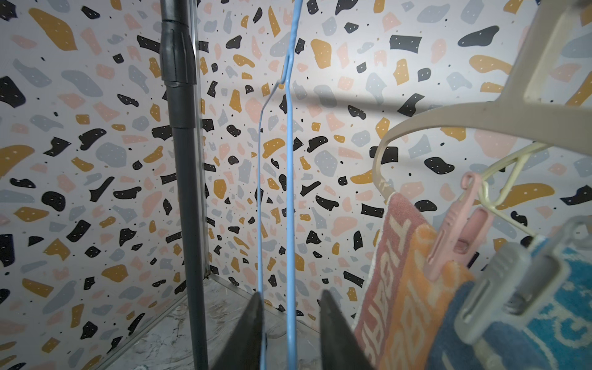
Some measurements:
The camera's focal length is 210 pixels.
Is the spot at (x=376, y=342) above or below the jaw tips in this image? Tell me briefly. In the image, the spot at (x=376, y=342) is below the jaw tips.
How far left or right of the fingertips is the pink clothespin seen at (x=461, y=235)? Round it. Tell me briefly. It comes to 12 centimeters right.
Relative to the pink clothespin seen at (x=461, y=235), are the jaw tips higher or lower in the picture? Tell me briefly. The jaw tips are lower in the picture.
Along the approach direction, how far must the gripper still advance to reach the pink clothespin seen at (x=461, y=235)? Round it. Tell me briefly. 5 centimeters ahead.
